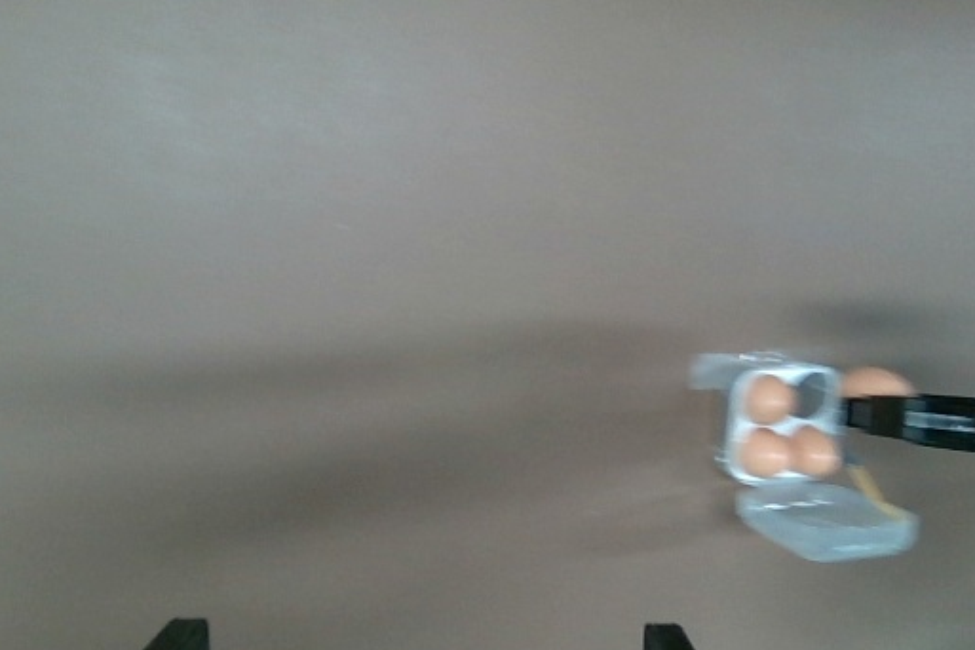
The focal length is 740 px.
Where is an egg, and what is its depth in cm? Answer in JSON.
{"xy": [766, 400], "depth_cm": 60.1}
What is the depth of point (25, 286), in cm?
47.5
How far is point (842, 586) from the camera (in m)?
0.712
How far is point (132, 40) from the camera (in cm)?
46.4
